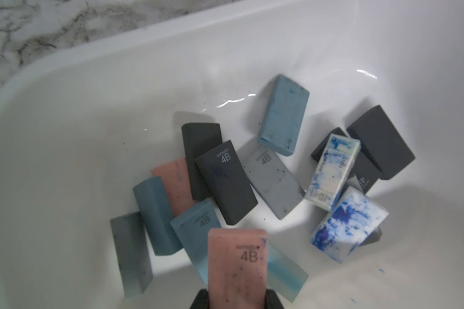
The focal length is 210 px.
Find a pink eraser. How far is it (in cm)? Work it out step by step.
Location: (237, 257)
Edges: (208, 285), (265, 285)
Apparent span = 265 - 208 = 57 px
Real span ≈ 2.3 cm
Depth = focal length · real span / apparent span = 210 · 2.3 / 57 = 8.5 cm
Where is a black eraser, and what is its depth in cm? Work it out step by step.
Location: (218, 163)
Edges: (212, 149), (244, 216)
Apparent span = √((244 - 212)² + (216 - 149)²) = 74 px
Real span ≈ 4.2 cm
Depth = focal length · real span / apparent span = 210 · 4.2 / 74 = 11.9 cm
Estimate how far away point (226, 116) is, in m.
0.140
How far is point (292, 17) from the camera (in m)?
0.095
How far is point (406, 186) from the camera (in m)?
0.155
